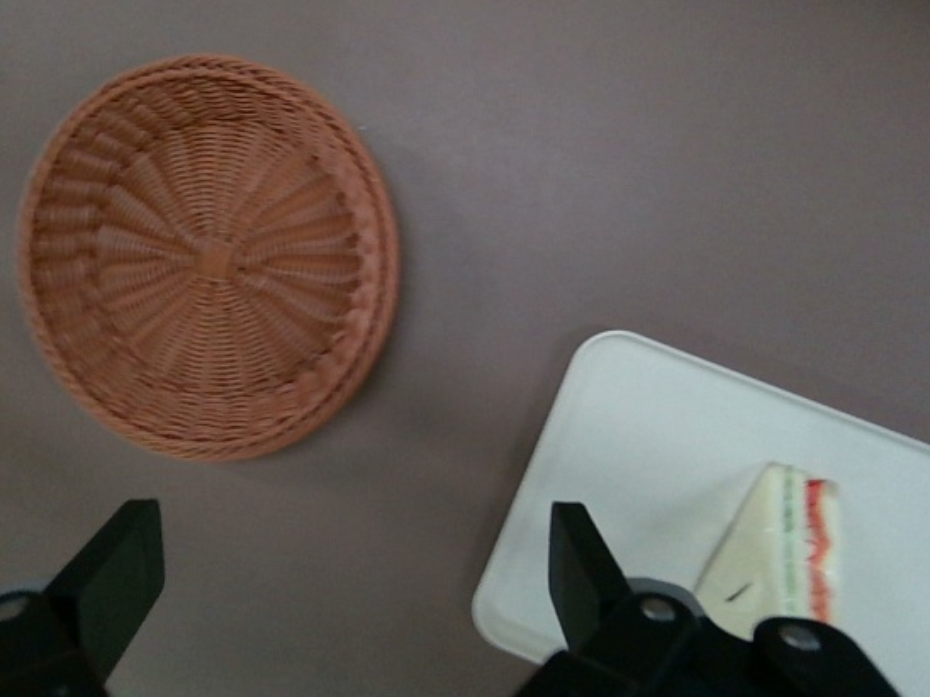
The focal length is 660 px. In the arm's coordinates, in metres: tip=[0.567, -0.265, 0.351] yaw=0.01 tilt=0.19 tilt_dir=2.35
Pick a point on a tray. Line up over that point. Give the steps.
Tray: pixel (627, 443)
Going straight down, the gripper lands at: (451, 351)
Gap right in the image ≈ 0.131 m
Gap up in the image ≈ -0.070 m
Image right, in the arm's axes = (cos(yaw), sin(yaw)) = (cos(0.01), sin(0.01)) = (1.000, 0.010)
Image up, in the arm's axes = (-sin(yaw), cos(yaw)) = (-0.010, 1.000)
Move = gap right · image right + gap up · image up = 0.131 · (1.000, 0.010) + (-0.070) · (-0.010, 1.000) = (0.132, -0.069) m
Target = tip + move = (0.567, -0.265) + (0.132, -0.069) = (0.699, -0.334) m
Length of the move = √(0.132² + (-0.069)²) = 0.149 m
Lined up to begin with (within 0.02 m)? 0.149 ≥ 0.02, so no
